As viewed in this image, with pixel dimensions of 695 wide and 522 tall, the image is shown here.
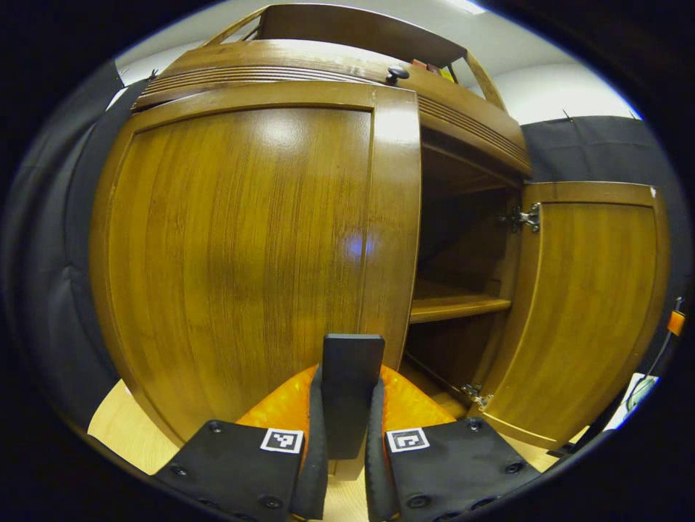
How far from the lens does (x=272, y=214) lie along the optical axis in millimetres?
135

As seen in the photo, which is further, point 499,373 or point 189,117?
point 499,373

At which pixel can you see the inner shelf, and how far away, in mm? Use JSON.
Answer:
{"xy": [459, 308], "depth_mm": 256}

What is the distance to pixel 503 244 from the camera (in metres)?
0.33

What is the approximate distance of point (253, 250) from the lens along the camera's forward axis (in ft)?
0.45

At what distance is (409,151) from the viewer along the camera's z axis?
5.40 inches

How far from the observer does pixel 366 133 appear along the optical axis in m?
0.14

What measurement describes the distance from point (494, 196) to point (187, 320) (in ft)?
1.55

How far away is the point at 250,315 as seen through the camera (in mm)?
139

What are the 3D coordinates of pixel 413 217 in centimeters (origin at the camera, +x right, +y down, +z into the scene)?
(4.1, -3.1, 14.0)

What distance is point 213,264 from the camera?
13.3 cm

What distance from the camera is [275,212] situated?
13.5cm

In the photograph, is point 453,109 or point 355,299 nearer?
point 355,299

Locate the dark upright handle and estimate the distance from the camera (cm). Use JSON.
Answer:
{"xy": [352, 362], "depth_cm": 11.0}

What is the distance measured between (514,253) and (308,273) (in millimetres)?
340

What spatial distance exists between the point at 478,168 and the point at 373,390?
32.1 cm

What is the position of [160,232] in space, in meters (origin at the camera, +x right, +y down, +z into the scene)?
(-0.132, -0.023, 0.123)

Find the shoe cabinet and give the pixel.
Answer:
(343, 65)

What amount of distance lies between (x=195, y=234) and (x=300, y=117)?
11.5cm
